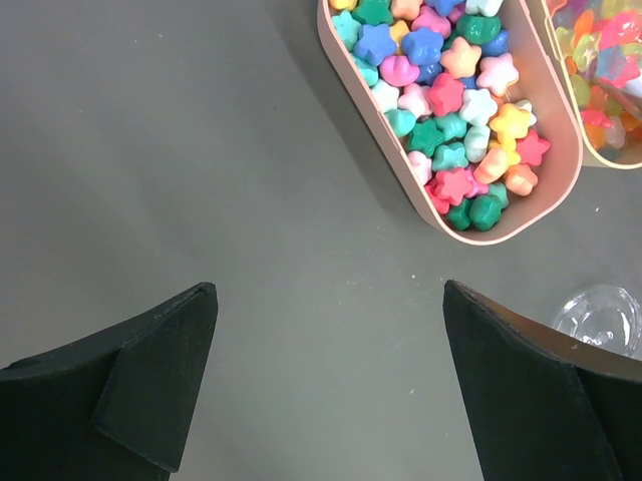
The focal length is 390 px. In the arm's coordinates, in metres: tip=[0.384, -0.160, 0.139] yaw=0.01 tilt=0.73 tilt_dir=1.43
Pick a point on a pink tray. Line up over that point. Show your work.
Pink tray: pixel (538, 85)
Going straight down, the gripper lands at: (307, 243)
Error right in the picture ~ 0.139 m
Error up in the picture ~ 0.099 m
Picture right, in the arm's axes = (cos(yaw), sin(yaw)) = (cos(0.01), sin(0.01)) = (1.000, 0.010)
Picture up, in the arm's axes = (-sin(yaw), cos(yaw)) = (-0.010, 1.000)
Move = error right * picture right + error up * picture up = 0.139 * (1.000, 0.010) + 0.099 * (-0.010, 1.000) = (0.138, 0.100) m
Target = tip + move = (0.384, -0.160) + (0.138, 0.100) = (0.522, -0.060) m
Distance to move = sqrt(0.138**2 + 0.100**2) = 0.170 m
Lined up already (within 0.02 m)? 0.170 >= 0.02, so no
